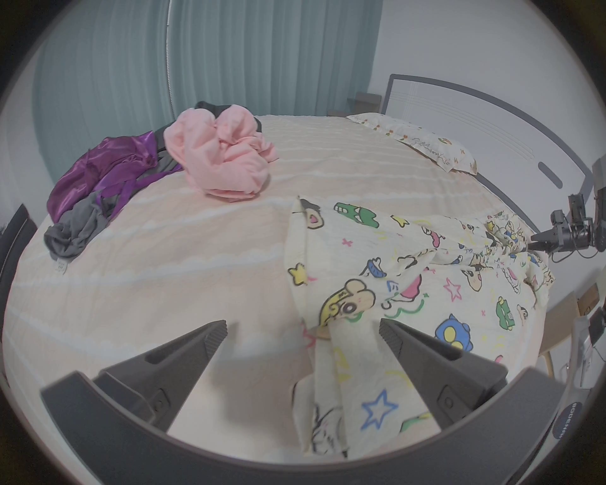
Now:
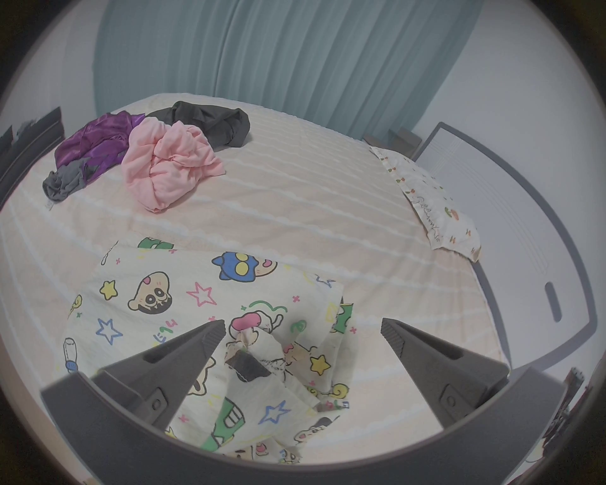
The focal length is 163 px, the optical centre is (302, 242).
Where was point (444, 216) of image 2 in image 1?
[442, 144]
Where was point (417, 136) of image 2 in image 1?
[375, 94]
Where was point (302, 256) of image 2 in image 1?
[397, 192]
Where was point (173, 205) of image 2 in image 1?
[263, 187]
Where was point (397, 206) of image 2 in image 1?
[405, 150]
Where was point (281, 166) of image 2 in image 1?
[311, 144]
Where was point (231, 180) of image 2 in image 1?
[290, 160]
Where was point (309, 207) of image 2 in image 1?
[364, 164]
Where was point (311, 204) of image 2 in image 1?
[362, 162]
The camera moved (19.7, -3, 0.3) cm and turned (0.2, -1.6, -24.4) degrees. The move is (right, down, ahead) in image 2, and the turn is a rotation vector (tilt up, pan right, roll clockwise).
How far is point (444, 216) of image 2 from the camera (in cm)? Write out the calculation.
In image 1: (442, 144)
Lens distortion: too large to triangulate
Depth ~ 43.7 cm
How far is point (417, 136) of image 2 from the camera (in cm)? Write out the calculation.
In image 1: (375, 94)
Lens distortion: too large to triangulate
Depth ~ 97.3 cm
